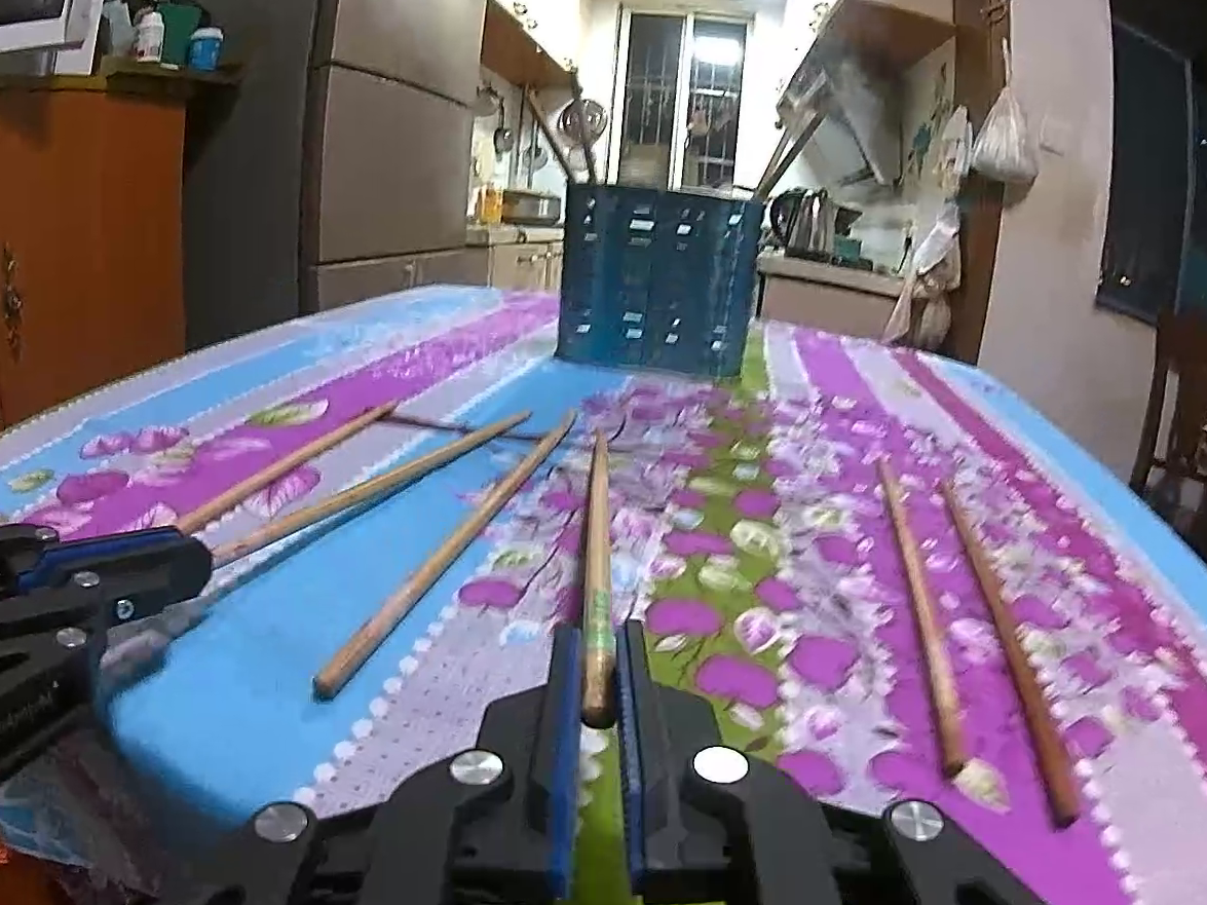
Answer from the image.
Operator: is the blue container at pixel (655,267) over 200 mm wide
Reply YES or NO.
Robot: NO
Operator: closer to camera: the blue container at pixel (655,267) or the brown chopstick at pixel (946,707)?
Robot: brown chopstick
